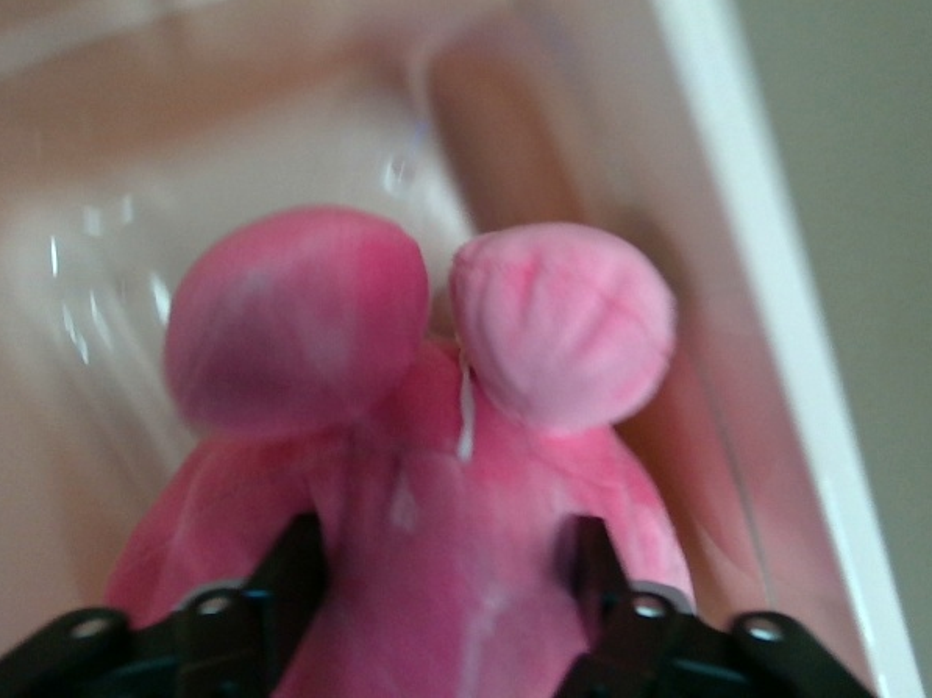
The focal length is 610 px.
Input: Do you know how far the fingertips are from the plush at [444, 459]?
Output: 2.7 cm.
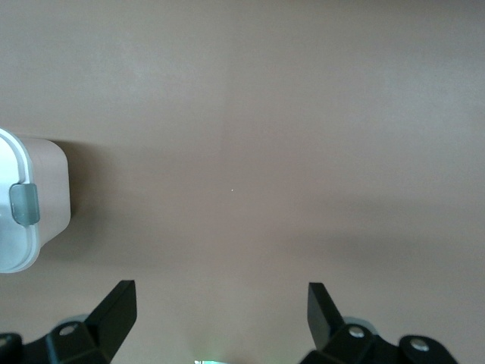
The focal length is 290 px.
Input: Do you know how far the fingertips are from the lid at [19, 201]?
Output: 41.7 cm.
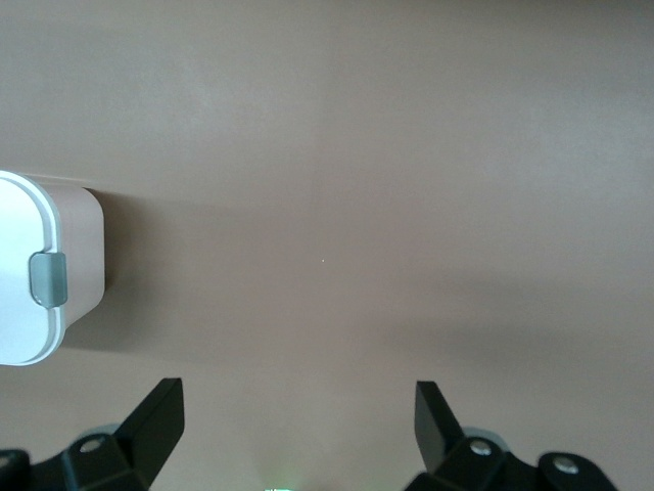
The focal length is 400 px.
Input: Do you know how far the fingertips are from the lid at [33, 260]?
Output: 41.3 cm.
